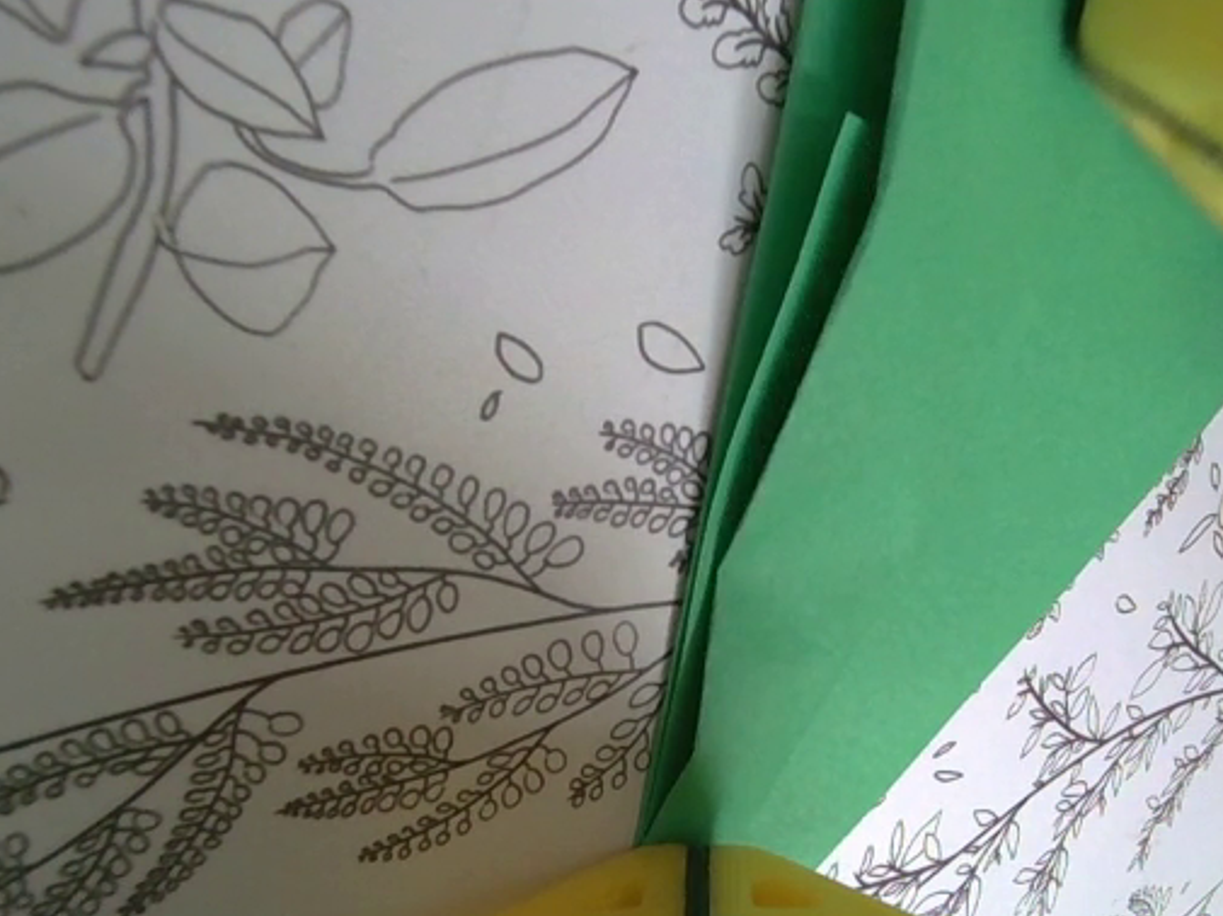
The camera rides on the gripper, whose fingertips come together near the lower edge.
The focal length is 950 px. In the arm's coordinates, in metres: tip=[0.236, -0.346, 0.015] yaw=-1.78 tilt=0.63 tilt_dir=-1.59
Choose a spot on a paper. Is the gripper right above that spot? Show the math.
Paper: at (960, 451)
Where the gripper would land: (682, 881)
Error right in the image ≈ 0.035 m
Error up in the image ≈ 0.039 m
Image right, in the arm's axes = (cos(yaw), sin(yaw)) = (cos(-1.78), sin(-1.78)) = (-0.208, -0.978)
Image up, in the arm's axes = (-sin(yaw), cos(yaw)) = (0.978, -0.208)
Move = error right × image right + error up × image up = 0.035 × (-0.208, -0.978) + 0.039 × (0.978, -0.208) = (0.031, -0.042) m
New position = tip + move = (0.236, -0.346) + (0.031, -0.042) = (0.267, -0.388) m
Length of the move = √(0.031² + (-0.042)²) = 0.052 m
Lined up (within 0.02 m)? 0.052 ≥ 0.02, so no
